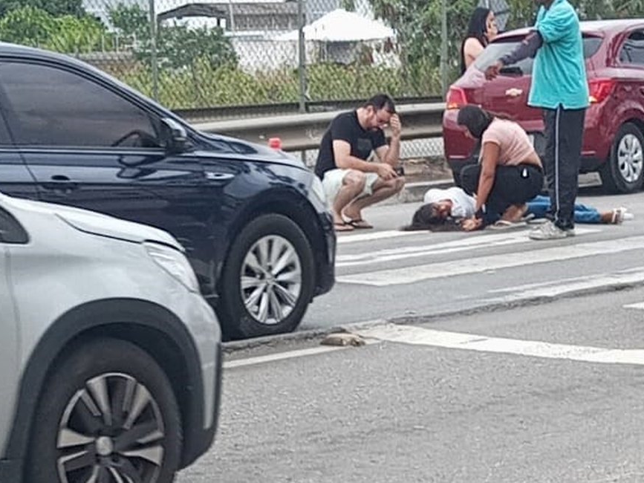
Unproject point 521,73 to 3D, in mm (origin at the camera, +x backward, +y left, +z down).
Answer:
(-16893, -1946, -1645)

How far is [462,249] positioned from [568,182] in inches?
42.7

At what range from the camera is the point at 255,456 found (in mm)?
6759

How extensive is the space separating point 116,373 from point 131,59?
11650 mm

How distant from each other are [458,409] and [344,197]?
23.3 ft

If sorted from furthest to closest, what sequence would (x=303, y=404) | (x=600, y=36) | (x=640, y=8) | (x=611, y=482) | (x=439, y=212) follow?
1. (x=640, y=8)
2. (x=600, y=36)
3. (x=439, y=212)
4. (x=303, y=404)
5. (x=611, y=482)

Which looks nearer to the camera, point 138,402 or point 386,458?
point 138,402

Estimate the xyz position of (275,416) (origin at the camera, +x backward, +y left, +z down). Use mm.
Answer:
(-7469, 199, 754)

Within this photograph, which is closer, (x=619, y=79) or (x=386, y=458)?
(x=386, y=458)

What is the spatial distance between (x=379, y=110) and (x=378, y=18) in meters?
8.14

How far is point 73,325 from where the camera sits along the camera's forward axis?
525 centimetres

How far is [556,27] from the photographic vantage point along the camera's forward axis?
13.5 metres

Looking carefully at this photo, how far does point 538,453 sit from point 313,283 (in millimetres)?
2901

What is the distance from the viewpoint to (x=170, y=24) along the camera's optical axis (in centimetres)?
1729

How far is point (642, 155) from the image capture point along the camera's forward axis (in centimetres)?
1733

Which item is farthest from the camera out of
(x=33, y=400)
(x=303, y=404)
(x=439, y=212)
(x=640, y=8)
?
(x=640, y=8)

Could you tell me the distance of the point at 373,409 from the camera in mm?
7568

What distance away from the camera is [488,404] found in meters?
7.61

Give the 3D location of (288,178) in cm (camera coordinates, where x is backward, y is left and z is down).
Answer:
(-921, 18, -33)

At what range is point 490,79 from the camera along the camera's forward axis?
1569 centimetres

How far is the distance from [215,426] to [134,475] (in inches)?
17.4

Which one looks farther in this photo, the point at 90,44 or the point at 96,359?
the point at 90,44

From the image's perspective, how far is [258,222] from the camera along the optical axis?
9030mm
